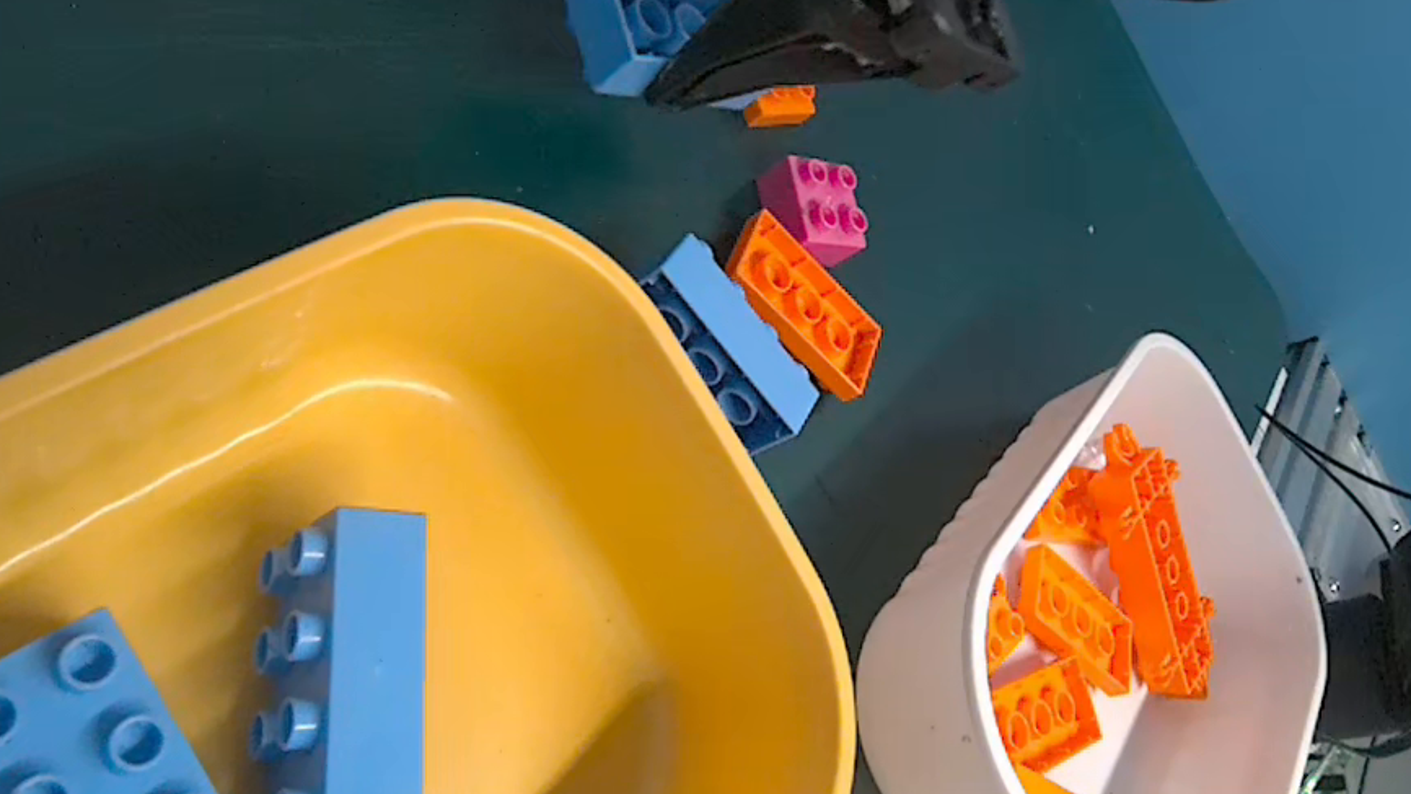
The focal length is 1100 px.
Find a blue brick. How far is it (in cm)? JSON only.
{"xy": [57, 763], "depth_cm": 19.0}
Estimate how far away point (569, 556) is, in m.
0.291
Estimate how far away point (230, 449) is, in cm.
24.1
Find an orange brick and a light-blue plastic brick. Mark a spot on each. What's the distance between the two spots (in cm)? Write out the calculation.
Orange brick: at (839, 322), depth: about 39.2 cm
Light-blue plastic brick: at (339, 654), depth: about 21.7 cm
Offset across the image: about 11.4 cm
Depth offset = 39.2 - 21.7 = 17.5 cm
Straight-line distance = sqrt(offset across the image^2 + depth offset^2) = sqrt(11.4^2 + 17.5^2) = 20.9 cm
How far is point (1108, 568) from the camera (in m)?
0.482
